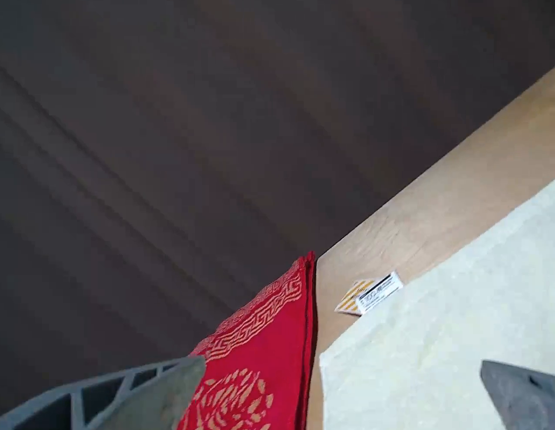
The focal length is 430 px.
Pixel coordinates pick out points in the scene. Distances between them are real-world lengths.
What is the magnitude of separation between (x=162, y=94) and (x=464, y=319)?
93.4cm

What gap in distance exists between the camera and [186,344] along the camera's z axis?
1.309m

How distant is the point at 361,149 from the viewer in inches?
39.76

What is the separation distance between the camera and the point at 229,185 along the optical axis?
42.96 inches

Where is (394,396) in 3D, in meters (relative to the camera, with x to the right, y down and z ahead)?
(0.070, 0.112, 0.244)

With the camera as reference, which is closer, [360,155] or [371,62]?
[371,62]

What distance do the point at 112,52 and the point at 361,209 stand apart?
2.287 feet

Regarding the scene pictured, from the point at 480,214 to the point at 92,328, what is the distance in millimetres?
1291

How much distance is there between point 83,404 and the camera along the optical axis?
3.12 inches

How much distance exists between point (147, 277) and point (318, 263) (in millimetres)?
820

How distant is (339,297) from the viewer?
413 mm

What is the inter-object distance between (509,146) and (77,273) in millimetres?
1201

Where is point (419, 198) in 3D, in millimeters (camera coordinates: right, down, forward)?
(147, -19, 431)

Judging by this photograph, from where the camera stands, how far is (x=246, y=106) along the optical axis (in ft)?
3.309

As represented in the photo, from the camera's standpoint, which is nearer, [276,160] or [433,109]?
[433,109]

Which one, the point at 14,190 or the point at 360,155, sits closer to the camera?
the point at 360,155

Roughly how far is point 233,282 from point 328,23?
708 mm

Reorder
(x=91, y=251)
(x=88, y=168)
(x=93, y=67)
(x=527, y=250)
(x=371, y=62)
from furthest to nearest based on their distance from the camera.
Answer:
(x=91, y=251), (x=88, y=168), (x=93, y=67), (x=371, y=62), (x=527, y=250)

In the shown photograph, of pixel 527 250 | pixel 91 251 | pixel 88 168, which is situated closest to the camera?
pixel 527 250

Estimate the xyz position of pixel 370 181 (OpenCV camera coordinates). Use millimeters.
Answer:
(227, -87, 1039)

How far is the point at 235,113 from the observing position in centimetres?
101.9

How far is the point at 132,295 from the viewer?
4.104ft

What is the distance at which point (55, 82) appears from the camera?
3.404ft
